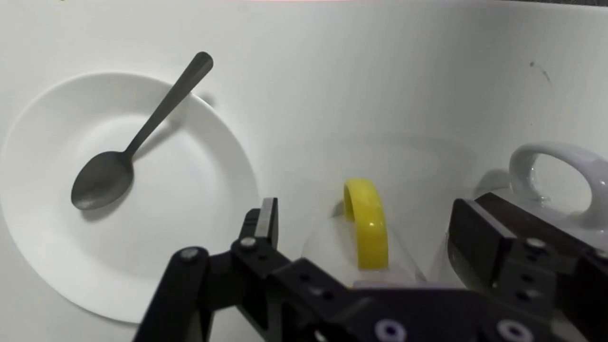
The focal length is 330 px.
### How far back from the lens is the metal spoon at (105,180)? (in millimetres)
approximately 227 millimetres

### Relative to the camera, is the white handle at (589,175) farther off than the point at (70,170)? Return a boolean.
false

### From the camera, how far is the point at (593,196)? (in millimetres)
approximately 157 millimetres

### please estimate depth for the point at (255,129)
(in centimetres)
approximately 23.3 centimetres

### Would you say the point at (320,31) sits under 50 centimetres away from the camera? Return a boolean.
true

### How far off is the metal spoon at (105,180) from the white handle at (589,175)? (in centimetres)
approximately 28.5 centimetres

